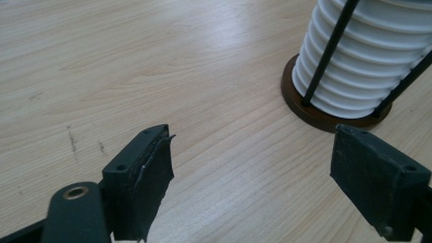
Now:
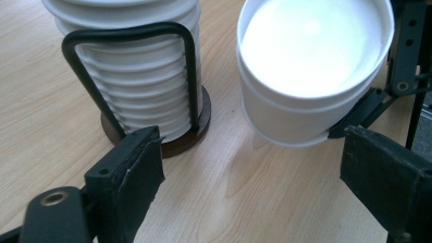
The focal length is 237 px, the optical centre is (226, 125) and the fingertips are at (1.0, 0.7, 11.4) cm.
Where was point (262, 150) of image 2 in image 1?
out of view
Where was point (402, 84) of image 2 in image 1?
out of view
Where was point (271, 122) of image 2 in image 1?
out of view
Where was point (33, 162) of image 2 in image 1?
[219, 100]
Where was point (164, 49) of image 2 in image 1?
out of view
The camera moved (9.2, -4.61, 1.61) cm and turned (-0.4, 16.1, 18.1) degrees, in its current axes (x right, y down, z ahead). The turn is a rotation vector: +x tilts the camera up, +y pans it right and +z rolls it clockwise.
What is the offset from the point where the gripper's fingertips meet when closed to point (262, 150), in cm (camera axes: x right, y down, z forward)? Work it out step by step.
Match in image 1: out of view, so can't triangulate
Depth by eye: about 23.1 cm
Right of the camera = (x - centre x) * depth / focal length = (262 - 226) * 23.1 / 237 = 3.5 cm
Down from the camera = (y - centre y) * depth / focal length = (150 - 125) * 23.1 / 237 = 2.4 cm
Offset = (right, down, depth) - fingertips = (3.5, 2.4, 23.1) - (1.0, 0.7, 11.4) = (2.5, 1.7, 11.7) cm
Between the fingers? no
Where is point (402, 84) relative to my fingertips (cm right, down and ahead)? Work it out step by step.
Match in image 1: out of view, so can't triangulate
Depth by eye: about 13.5 cm
Right of the camera = (x - centre x) * depth / focal length = (402 - 226) * 13.5 / 237 = 10.0 cm
Down from the camera = (y - centre y) * depth / focal length = (84 - 125) * 13.5 / 237 = -2.3 cm
Offset = (right, down, depth) - fingertips = (10.0, -2.3, 13.5) - (1.0, 0.7, 11.4) = (9.0, -3.0, 2.1) cm
Between the fingers? no
